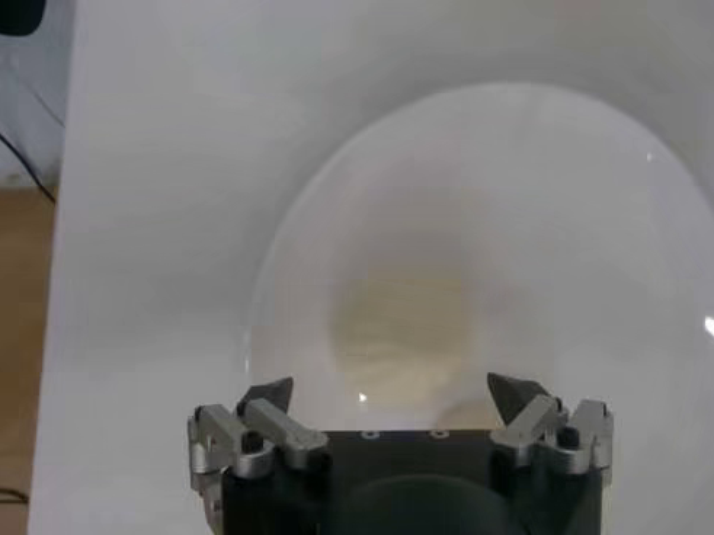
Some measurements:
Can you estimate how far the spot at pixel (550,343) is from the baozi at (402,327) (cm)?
Roughly 9.8 cm
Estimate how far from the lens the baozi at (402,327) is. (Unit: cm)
Roughly 28.4 cm
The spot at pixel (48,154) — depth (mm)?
Roughly 739 mm
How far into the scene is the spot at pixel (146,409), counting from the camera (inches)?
Roughly 10.7 in
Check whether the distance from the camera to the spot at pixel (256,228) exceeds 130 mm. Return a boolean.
True
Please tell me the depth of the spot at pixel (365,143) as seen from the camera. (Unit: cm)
Roughly 26.4 cm
